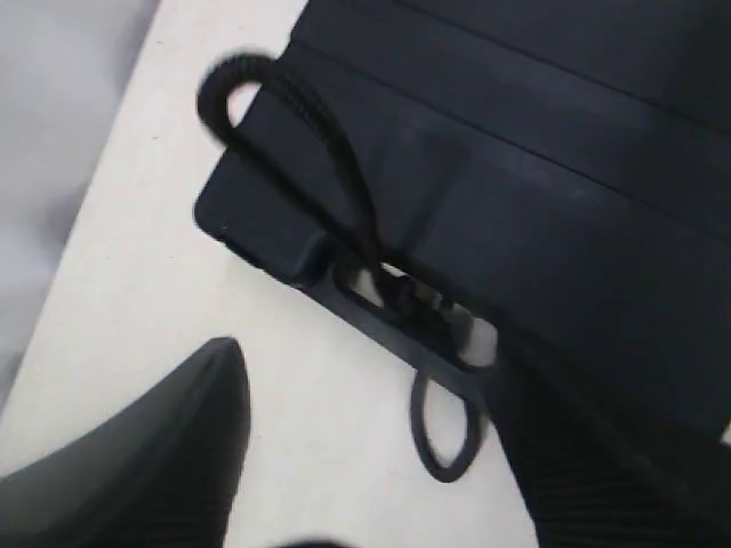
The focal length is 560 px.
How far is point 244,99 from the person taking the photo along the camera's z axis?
0.383m

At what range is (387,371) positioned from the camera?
0.320 metres

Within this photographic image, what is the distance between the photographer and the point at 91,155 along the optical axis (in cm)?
42.7

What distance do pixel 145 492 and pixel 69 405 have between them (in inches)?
15.29

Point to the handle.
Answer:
(378,303)

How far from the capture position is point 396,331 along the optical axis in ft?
0.912

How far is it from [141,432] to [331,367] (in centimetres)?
25.9

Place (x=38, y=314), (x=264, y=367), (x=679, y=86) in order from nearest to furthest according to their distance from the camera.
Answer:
1. (x=679, y=86)
2. (x=264, y=367)
3. (x=38, y=314)

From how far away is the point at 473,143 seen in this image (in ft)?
0.838

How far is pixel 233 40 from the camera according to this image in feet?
1.288

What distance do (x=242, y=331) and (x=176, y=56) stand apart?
0.685ft

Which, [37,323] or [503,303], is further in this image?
[37,323]

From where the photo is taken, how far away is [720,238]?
0.214 metres

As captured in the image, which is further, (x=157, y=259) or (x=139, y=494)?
(x=157, y=259)

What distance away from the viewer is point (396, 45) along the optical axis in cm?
27.9

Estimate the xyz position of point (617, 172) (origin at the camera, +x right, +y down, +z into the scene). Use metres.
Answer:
(0.103, -0.031, 0.231)

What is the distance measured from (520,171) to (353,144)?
3.25 inches

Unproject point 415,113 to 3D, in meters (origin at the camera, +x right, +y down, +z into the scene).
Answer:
(0.025, -0.065, 0.269)
